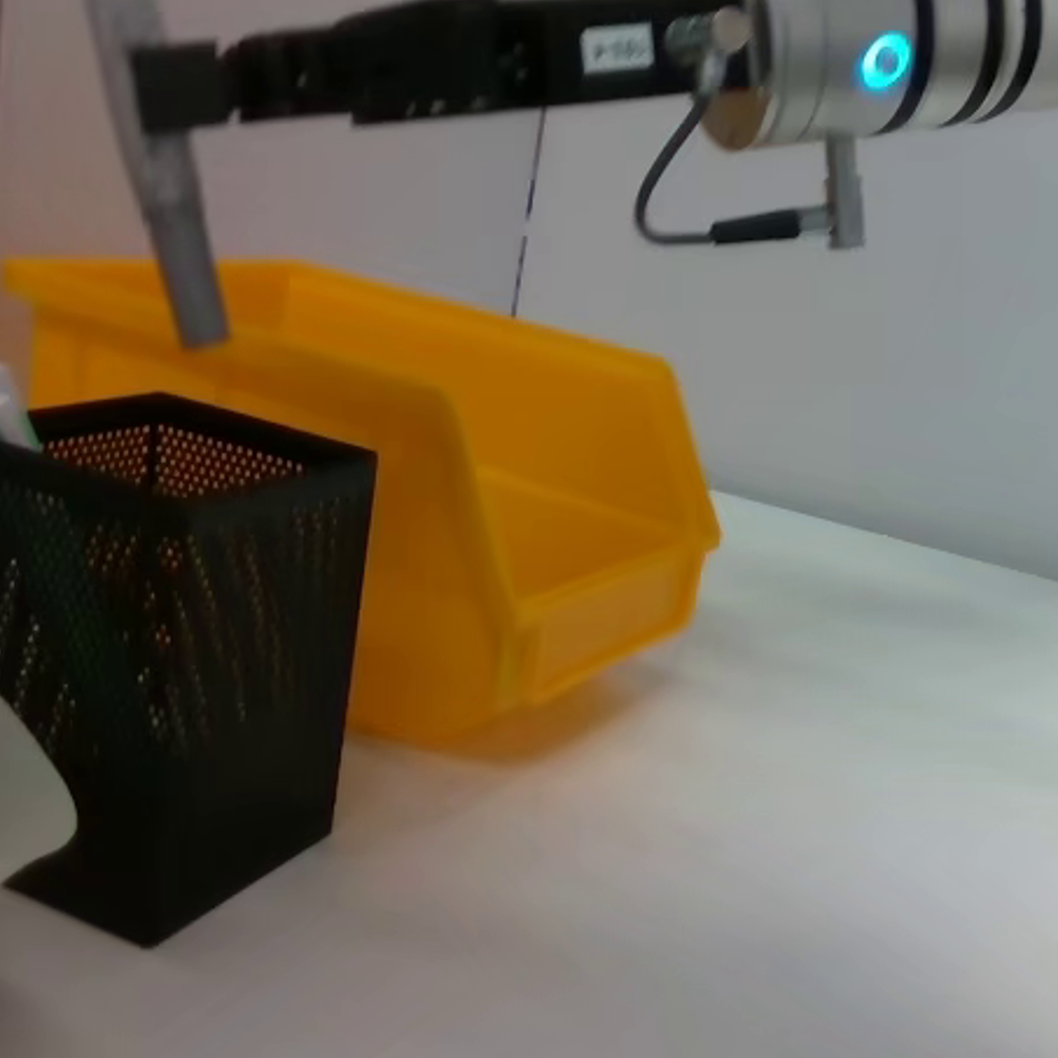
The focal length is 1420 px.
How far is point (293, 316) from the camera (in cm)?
58.9
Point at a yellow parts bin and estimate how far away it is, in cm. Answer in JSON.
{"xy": [543, 538], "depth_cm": 55.1}
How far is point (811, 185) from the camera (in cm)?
82.3
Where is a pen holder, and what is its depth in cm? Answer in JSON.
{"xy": [181, 543], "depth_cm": 30.9}
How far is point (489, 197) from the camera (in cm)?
82.1
